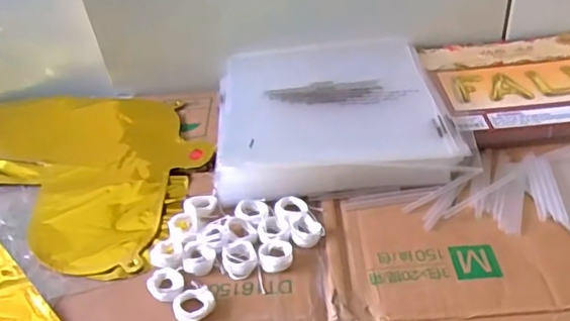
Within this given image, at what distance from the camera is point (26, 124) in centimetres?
66.2

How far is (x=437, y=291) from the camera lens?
0.420 meters

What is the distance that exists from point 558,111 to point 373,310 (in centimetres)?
28.5

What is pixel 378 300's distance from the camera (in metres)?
0.421

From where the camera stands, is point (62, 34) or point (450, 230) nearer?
point (450, 230)

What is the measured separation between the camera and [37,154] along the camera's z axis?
0.595m

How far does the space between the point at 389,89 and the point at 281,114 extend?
4.47 inches

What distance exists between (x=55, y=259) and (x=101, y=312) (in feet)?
0.243

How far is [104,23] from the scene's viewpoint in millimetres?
659

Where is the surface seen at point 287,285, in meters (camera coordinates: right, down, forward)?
(0.002, 0.095, 0.439)

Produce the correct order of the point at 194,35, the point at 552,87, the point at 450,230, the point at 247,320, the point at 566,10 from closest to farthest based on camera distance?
the point at 247,320 → the point at 450,230 → the point at 552,87 → the point at 566,10 → the point at 194,35

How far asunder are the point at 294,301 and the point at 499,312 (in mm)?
145

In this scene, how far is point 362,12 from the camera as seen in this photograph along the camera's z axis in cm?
79.1

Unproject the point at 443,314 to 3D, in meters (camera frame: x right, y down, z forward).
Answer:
(0.111, 0.108, 0.404)

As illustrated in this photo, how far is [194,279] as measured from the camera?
17.77 inches

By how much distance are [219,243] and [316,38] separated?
409 millimetres

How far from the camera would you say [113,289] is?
1.488 feet

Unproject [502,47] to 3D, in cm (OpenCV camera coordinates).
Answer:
(24.7, -12.8, 65.2)

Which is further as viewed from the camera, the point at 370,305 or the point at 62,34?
the point at 62,34

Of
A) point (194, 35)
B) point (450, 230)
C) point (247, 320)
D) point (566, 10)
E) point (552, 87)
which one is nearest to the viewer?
point (247, 320)

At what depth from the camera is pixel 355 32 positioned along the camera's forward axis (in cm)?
77.9

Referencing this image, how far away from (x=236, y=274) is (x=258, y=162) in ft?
0.348

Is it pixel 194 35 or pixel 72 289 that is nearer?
pixel 72 289
